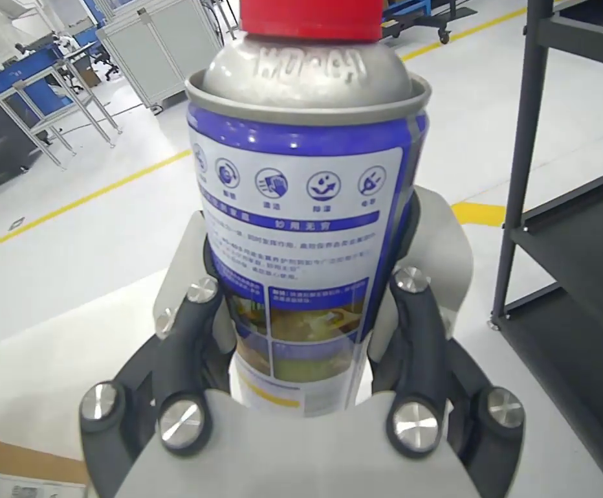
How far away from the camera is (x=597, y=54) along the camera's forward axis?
0.244 metres

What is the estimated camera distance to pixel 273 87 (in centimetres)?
5.9

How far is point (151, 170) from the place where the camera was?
7.165 feet

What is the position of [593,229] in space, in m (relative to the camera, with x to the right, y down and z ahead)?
(0.492, -0.028, 0.476)

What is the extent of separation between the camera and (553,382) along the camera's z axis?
68.1 centimetres

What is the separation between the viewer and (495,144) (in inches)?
47.93

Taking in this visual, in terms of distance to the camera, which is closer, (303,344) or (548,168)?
(303,344)

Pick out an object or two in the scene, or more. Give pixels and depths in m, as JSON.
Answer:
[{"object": "can", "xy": [303, 193], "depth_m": 0.064}]

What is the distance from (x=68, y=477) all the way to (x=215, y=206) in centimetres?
34.2

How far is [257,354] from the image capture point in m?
0.104

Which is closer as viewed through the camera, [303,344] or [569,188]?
[303,344]

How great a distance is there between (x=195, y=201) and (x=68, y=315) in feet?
4.404

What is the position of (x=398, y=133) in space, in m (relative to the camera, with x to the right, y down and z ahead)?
(0.020, -0.024, 0.062)

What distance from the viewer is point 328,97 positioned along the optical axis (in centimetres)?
5.8

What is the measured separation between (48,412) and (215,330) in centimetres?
41.4

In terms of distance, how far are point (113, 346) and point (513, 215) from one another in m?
0.627

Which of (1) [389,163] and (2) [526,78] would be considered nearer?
(1) [389,163]

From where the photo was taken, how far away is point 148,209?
1.839 meters
